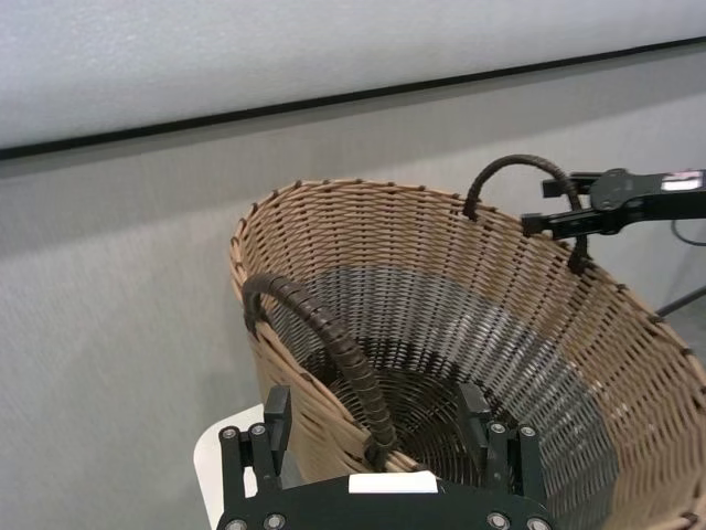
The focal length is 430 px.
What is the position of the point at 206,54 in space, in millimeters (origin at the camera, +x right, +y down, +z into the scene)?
(-154, -235, 470)

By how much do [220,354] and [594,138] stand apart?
0.854 metres

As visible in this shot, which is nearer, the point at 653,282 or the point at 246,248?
the point at 246,248

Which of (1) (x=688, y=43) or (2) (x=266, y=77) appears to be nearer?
(2) (x=266, y=77)

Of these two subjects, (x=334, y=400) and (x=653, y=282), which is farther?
(x=653, y=282)

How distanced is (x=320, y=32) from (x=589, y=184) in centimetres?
34.8

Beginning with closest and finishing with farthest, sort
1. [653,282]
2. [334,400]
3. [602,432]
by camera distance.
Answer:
[334,400] → [602,432] → [653,282]

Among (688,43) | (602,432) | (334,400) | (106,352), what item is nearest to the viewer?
(334,400)

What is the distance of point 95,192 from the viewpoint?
1.668 ft

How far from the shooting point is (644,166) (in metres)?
1.043

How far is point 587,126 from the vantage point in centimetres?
86.6

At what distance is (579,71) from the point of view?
0.773 m

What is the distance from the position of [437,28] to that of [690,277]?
164.7cm

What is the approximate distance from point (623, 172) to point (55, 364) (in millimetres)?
720

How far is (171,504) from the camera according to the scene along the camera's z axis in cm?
87.0

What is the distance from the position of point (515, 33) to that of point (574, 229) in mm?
415

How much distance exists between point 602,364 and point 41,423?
744 millimetres

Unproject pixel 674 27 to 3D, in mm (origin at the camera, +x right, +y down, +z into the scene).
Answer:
(609, -452, 802)

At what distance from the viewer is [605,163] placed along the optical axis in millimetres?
959

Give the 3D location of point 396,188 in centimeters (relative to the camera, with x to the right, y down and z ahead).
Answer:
(6.0, -10.0, 53.2)

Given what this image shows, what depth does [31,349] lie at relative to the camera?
56.9 cm

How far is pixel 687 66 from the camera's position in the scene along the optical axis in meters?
0.916

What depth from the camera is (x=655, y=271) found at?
145.8 centimetres
